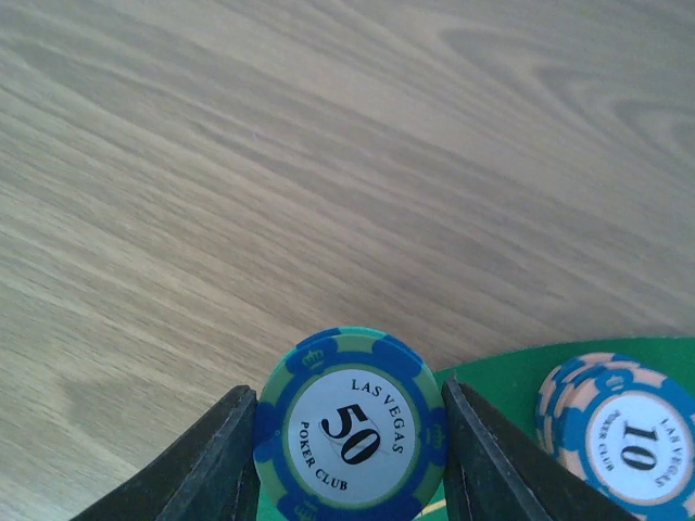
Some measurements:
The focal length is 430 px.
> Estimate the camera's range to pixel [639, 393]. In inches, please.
4.4 inches
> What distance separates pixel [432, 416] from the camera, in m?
0.086 metres
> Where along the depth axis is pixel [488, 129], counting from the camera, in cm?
14.8 centimetres
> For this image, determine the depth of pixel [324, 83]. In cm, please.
15.2 centimetres
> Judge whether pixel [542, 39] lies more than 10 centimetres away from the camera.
yes
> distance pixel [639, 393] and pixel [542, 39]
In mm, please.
125 millimetres
